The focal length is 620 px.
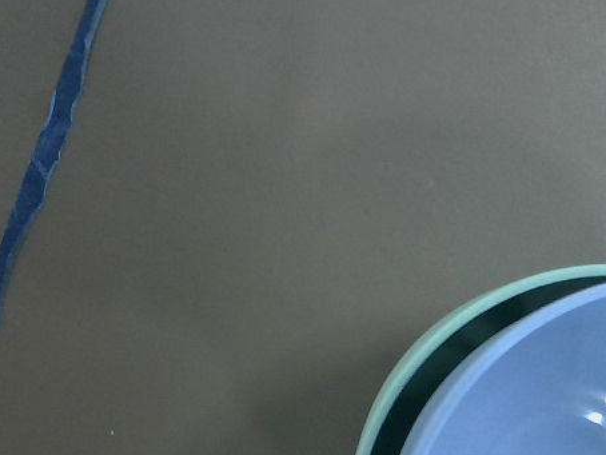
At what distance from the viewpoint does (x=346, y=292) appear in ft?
0.765

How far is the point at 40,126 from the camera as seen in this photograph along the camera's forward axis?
0.759 ft

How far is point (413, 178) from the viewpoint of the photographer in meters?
0.235

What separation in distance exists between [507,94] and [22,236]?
18.8 centimetres

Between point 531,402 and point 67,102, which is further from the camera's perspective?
point 67,102

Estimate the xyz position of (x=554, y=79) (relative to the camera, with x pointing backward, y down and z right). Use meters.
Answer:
(-0.237, -0.058, 0.098)

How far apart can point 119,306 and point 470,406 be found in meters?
0.129

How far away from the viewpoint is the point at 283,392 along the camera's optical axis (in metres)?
0.232

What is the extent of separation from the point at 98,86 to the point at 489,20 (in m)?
0.149

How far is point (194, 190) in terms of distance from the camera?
232 mm

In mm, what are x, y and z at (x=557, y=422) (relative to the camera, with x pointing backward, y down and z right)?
(-190, 62, 80)

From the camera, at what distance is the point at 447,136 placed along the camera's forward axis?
0.236 metres

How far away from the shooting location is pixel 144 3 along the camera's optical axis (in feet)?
0.764

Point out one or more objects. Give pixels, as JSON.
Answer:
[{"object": "green bowl", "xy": [426, 364]}]

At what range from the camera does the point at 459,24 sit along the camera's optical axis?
236 millimetres

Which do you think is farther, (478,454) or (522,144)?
(522,144)

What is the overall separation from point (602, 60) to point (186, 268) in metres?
0.179
